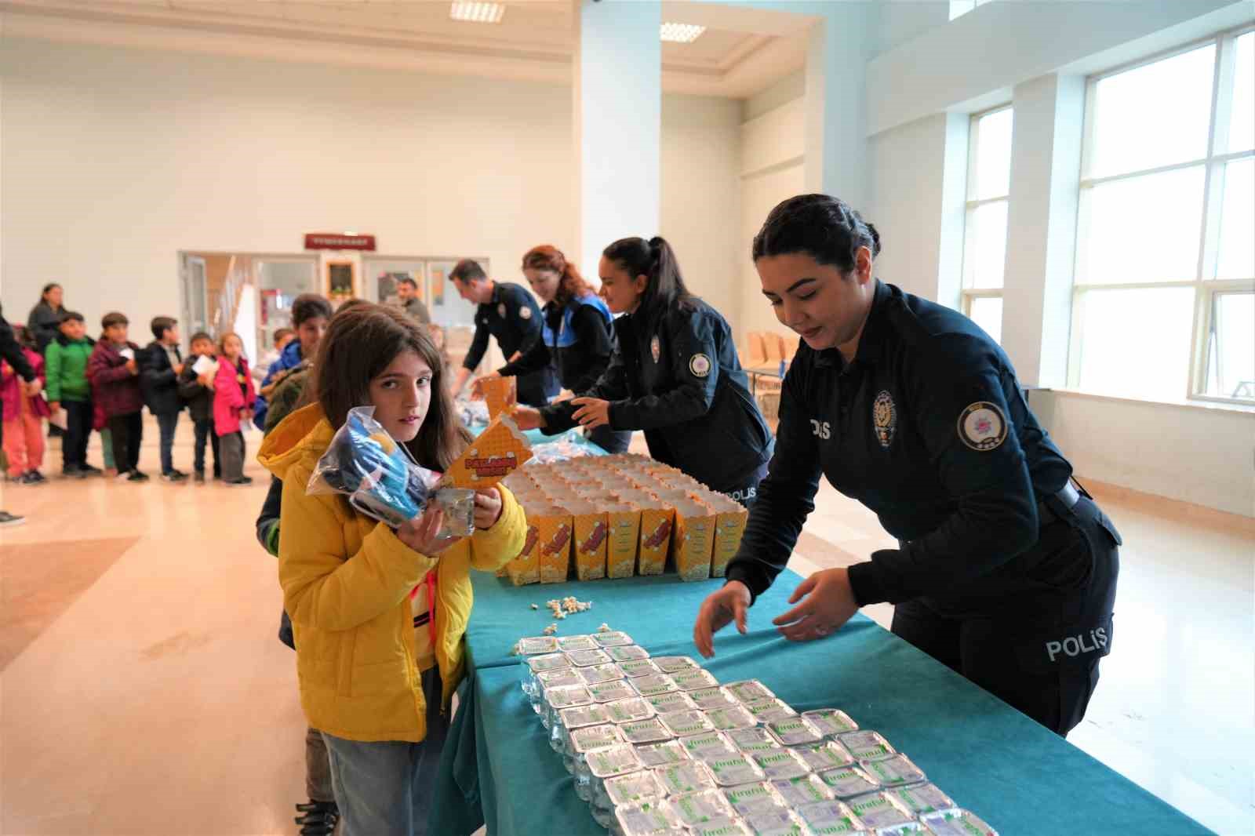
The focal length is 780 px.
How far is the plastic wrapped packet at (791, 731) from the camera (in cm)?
106.2
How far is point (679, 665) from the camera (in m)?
1.28
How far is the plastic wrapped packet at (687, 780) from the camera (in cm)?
94.5
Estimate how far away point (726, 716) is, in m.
1.09
